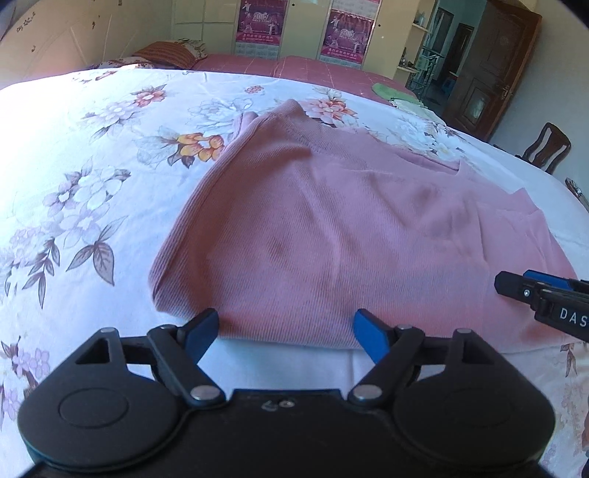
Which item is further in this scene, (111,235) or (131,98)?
(131,98)

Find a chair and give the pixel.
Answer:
(546, 146)

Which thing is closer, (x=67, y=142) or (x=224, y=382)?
(x=224, y=382)

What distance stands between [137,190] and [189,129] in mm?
116

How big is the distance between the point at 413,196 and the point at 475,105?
3266mm

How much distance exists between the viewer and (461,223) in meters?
0.245

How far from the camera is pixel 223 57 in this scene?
60.24 inches

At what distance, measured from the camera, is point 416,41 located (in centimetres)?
197.2

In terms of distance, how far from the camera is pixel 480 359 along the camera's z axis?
0.224 ft

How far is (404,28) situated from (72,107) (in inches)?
103.66

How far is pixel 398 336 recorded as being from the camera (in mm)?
98

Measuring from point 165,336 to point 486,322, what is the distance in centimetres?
22.3

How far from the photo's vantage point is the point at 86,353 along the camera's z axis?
67mm

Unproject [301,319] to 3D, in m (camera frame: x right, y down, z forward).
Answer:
(0.008, 0.041, 0.158)

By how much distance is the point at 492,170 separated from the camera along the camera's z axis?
0.389 meters

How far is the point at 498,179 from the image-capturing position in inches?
14.72

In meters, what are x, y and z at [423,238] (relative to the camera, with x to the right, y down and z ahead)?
(0.116, -0.010, 0.215)

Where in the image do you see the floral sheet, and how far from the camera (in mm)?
[92,177], 222 mm

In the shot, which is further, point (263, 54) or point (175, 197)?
point (263, 54)
